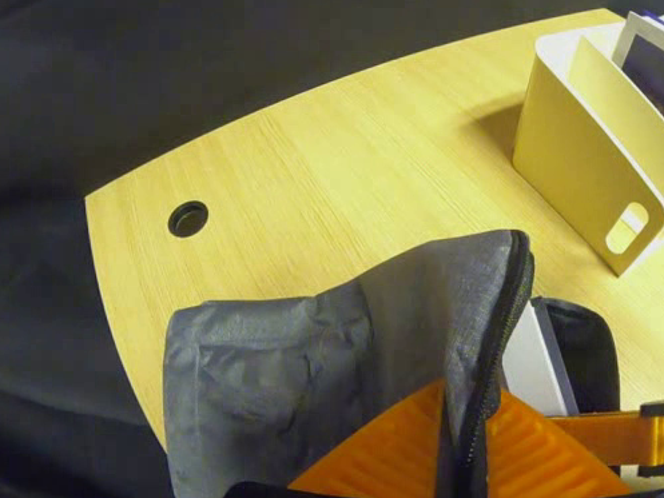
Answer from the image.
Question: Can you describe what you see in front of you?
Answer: My orange gripper fingers are at a dark grey zipped fabric bag on a light wooden table, with an open-topped cream holder standing at the upper right.

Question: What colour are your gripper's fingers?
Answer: Orange

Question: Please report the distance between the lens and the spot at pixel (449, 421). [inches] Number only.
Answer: 4.3

